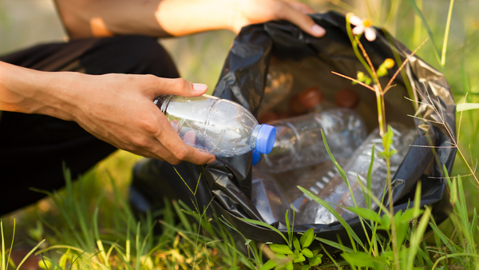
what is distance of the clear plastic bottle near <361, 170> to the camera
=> approximately 56.9 centimeters
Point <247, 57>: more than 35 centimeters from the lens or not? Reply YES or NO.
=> YES
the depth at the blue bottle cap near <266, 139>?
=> approximately 41.4 centimeters
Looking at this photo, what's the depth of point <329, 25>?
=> approximately 52.9 centimeters
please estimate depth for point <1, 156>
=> approximately 57.7 centimeters
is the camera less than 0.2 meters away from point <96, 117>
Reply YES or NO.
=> NO
